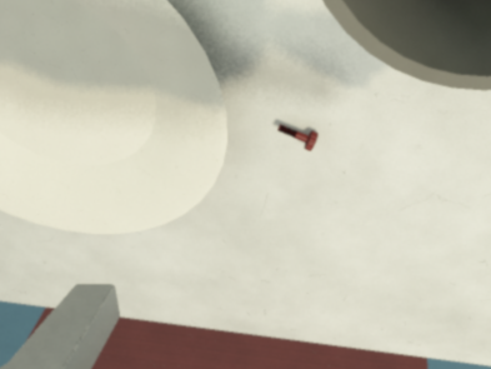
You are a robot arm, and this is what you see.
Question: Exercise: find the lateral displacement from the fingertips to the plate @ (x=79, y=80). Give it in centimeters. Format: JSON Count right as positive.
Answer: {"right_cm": -10.6}

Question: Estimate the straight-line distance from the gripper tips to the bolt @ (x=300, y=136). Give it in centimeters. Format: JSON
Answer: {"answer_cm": 11.6}

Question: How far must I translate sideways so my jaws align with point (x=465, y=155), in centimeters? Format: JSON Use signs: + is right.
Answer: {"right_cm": 7.2}

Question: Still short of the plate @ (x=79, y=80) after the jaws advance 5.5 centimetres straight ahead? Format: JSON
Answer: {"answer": true}

